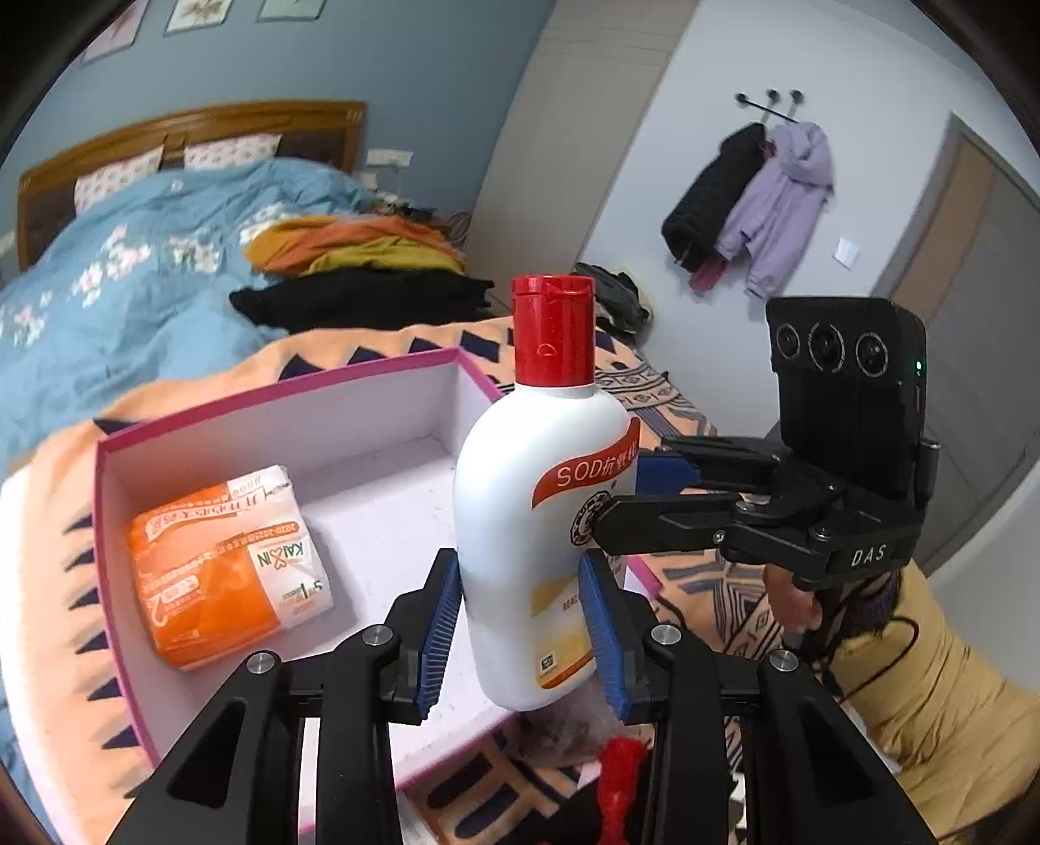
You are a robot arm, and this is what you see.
Query: how wide the red flip cap is?
Result: 0.8 in.
Query: Work out how far the pink box at column 273, row 400 is from the white lotion bottle at column 546, row 520.
Options: 8.8 in | 4.4 in
Result: 8.8 in
Query: Estimate depth: the white lotion bottle.
Options: 3.9 in | 7.9 in
Result: 3.9 in
